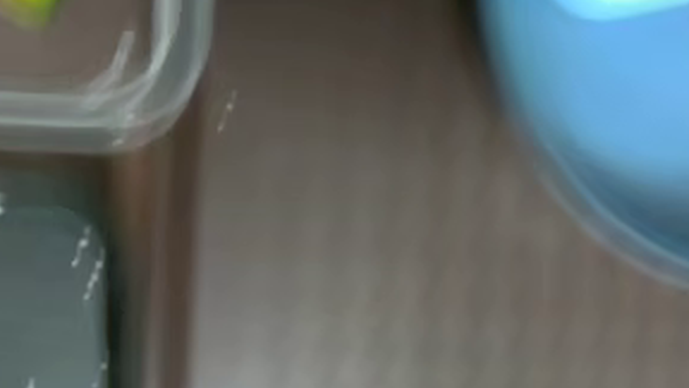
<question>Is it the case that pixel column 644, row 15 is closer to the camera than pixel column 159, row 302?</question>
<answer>no</answer>
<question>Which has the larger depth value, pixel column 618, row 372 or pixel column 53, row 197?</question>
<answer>Pixel column 618, row 372, by depth.</answer>
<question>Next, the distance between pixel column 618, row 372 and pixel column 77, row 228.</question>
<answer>About 20.1 cm, straight-line.</answer>
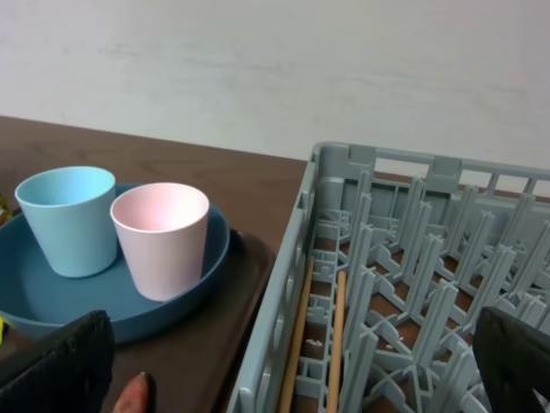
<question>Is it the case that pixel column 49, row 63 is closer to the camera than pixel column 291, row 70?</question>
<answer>no</answer>
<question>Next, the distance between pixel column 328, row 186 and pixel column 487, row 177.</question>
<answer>About 19.9 cm, straight-line.</answer>
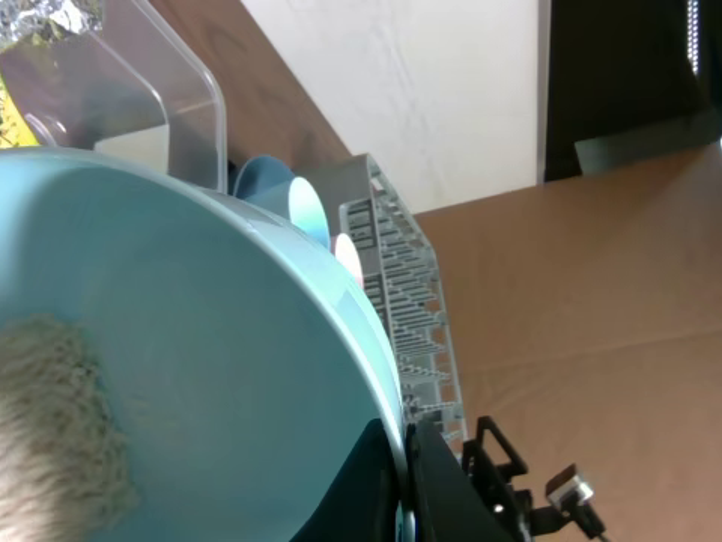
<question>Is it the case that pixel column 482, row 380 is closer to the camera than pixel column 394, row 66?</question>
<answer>no</answer>
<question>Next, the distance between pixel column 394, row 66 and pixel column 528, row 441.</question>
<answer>About 81.2 cm, straight-line.</answer>
